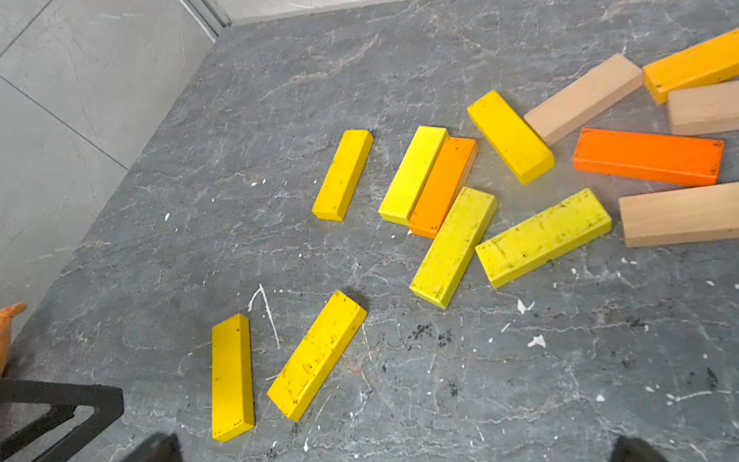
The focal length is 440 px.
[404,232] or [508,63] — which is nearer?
[404,232]

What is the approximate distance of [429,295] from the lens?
325 mm

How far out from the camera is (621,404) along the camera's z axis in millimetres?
252

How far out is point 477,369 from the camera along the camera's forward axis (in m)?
0.30

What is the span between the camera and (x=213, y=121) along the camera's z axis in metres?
0.61

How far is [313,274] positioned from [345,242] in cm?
3.8

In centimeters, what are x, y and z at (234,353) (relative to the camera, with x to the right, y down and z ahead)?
(-11.1, 9.4, 38.5)

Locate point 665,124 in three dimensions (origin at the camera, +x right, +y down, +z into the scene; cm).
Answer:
(22.1, -7.4, 31.1)

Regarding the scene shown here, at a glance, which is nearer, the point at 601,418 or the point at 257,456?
the point at 601,418

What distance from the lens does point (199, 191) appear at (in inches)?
21.54

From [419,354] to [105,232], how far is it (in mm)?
471

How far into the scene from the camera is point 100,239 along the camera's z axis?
598 millimetres

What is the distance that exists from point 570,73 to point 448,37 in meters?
0.15

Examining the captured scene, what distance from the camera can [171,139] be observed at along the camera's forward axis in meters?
0.64

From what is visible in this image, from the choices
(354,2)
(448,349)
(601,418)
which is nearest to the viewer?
(601,418)

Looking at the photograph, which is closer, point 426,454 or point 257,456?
point 426,454

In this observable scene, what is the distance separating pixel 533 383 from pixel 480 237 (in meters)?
0.10

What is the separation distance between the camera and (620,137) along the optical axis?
1.015 ft

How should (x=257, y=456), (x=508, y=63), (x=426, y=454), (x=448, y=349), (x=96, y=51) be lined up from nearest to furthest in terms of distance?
(x=426, y=454)
(x=448, y=349)
(x=257, y=456)
(x=508, y=63)
(x=96, y=51)

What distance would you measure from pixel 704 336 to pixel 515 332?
10.8cm

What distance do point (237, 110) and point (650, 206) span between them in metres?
0.50

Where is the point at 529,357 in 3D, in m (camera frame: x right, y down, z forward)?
(0.105, 0.076, 0.286)

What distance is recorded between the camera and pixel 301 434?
0.34 m
